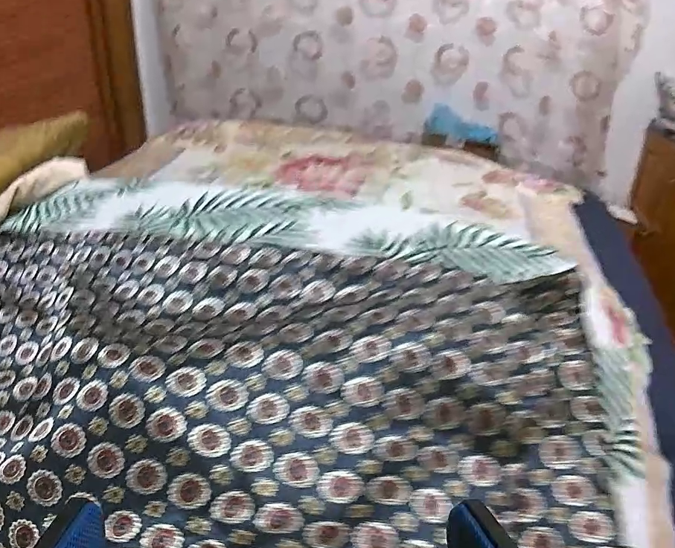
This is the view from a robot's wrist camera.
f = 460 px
Depth check: is pixel <404, 336> in front of pixel <337, 82> from the camera's point of view?
yes
Compute the depth of pixel <32, 163> in camera coordinates. Use meters.
approx. 0.431 metres
how far away is pixel <498, 62> from pixel <337, 82>
Use meters.
approx. 0.727 metres
What distance separates pixel <498, 62> from the camera? Use meters.
approx. 1.825 metres
What's the distance from my viewpoint to pixel <492, 416>? Use meters.
approx. 0.202 metres
Does pixel <522, 220> sit beyond the 1.7 metres mark from the camera?
no
What depth would a depth sensor at the camera report for pixel <659, 354>? Use meters.
approx. 0.735 metres
